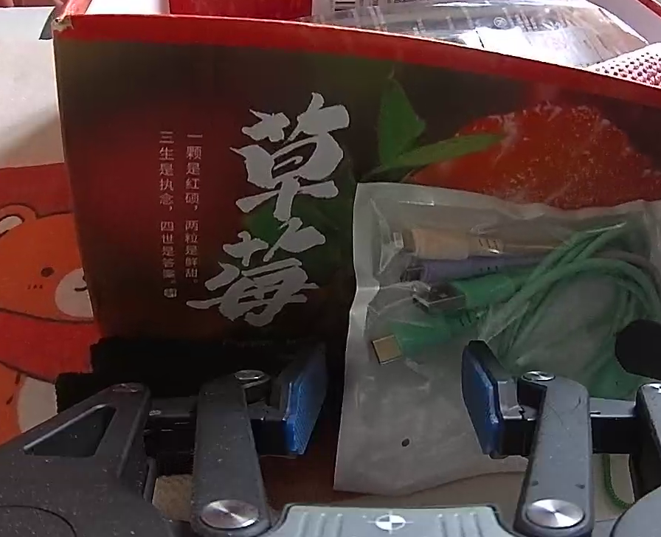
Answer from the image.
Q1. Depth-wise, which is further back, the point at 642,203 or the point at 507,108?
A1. The point at 642,203

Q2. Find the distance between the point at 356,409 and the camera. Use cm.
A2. 16.3 cm

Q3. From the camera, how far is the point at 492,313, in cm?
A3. 16.8 cm

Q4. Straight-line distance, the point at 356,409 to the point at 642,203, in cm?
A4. 12.8 cm

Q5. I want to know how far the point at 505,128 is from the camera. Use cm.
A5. 14.6 cm

